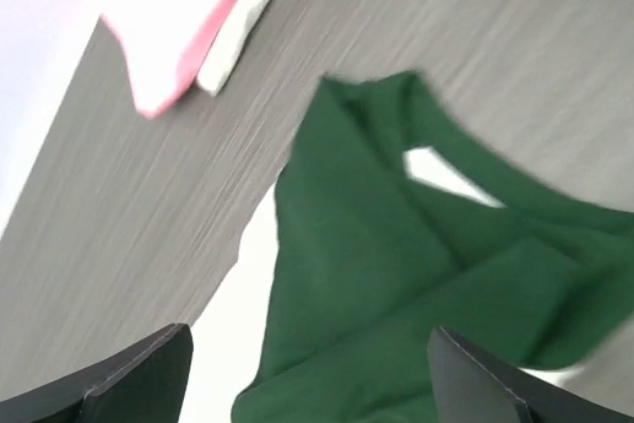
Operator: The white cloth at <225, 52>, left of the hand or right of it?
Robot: Left
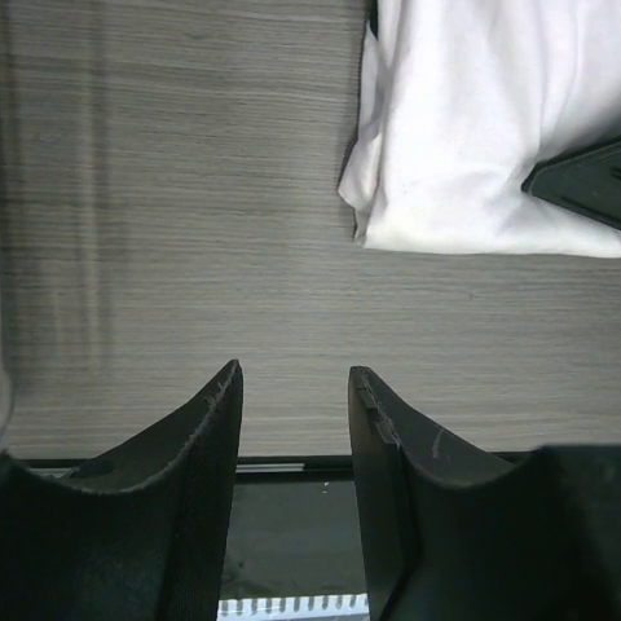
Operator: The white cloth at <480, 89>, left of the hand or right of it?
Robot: Right
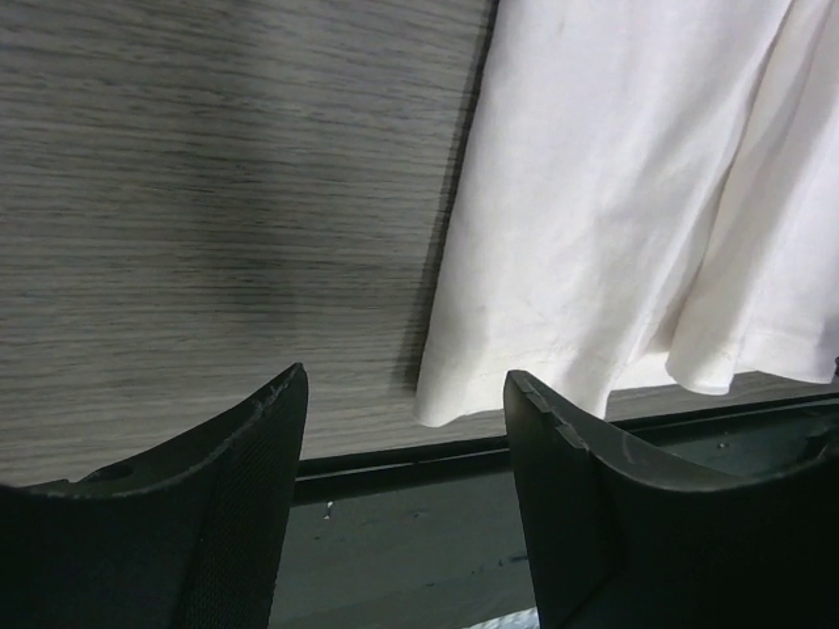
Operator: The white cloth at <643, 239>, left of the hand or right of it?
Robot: Right
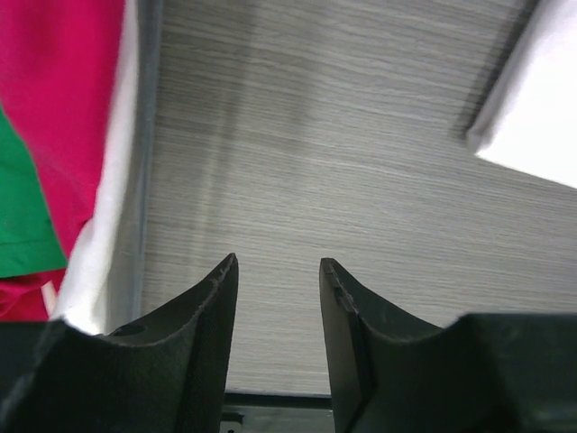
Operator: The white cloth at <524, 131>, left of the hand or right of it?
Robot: Right
